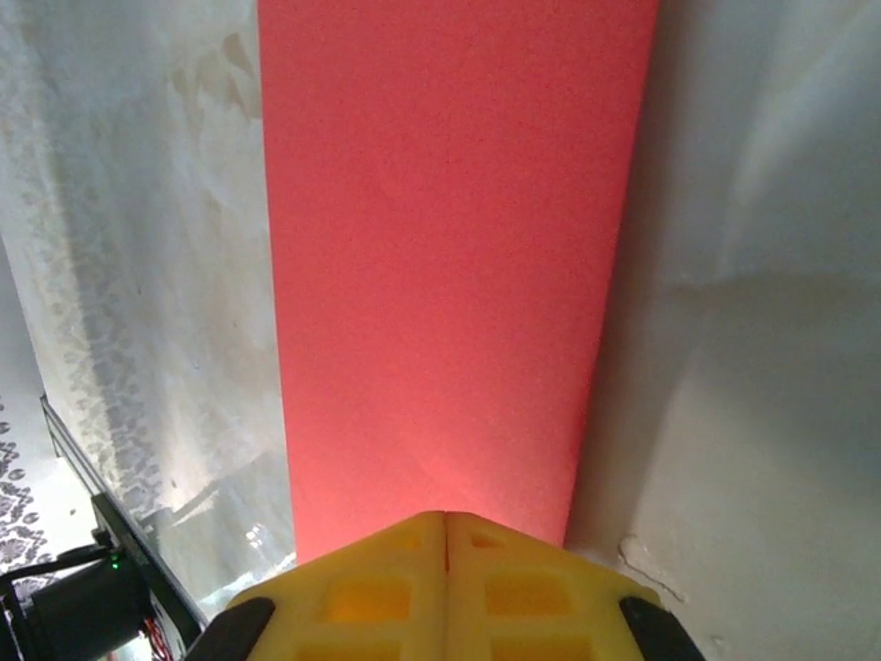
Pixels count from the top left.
From the fingertips, the distance to the red sheet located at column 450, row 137 comes to 6.9 cm.
